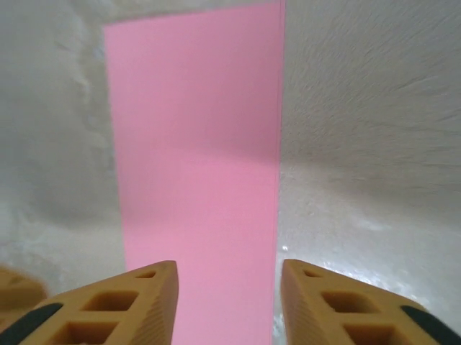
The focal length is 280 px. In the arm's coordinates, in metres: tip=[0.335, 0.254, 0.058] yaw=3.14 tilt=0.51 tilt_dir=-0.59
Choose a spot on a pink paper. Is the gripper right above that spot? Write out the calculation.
Pink paper: pixel (196, 78)
Where the gripper would land: (273, 224)
Error right in the image ~ -0.040 m
Error up in the image ~ 0.069 m
Image right, in the arm's axes = (cos(yaw), sin(yaw)) = (cos(3.14), sin(3.14)) = (-1.000, 0.002)
Image up, in the arm's axes = (-sin(yaw), cos(yaw)) = (-0.002, -1.000)
Move = error right * image right + error up * image up = -0.040 * (-1.000, 0.002) + 0.069 * (-0.002, -1.000) = (0.040, -0.069) m
Goal = tip + move = (0.335, 0.254) + (0.040, -0.069) = (0.375, 0.185) m
Length of the move = sqrt(0.040**2 + (-0.069)**2) = 0.080 m
Lined up (within 0.02 m)? 0.080 >= 0.02, so no
